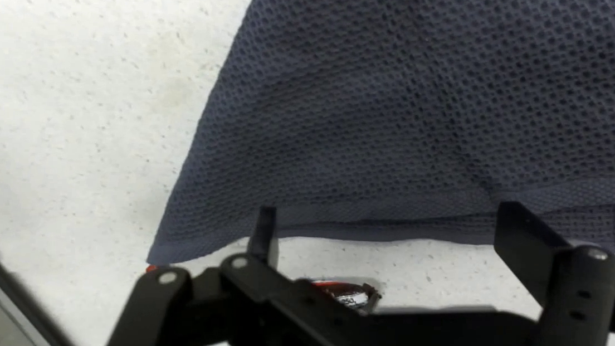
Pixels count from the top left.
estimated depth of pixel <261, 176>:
26.2 centimeters.
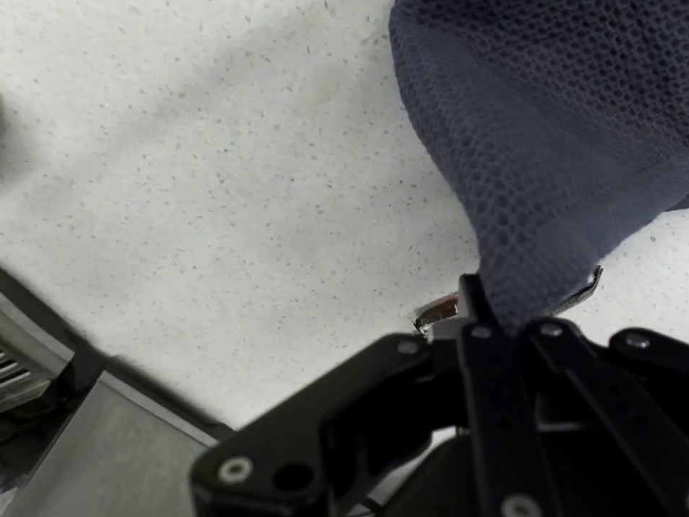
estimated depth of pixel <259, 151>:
29.4 centimeters.
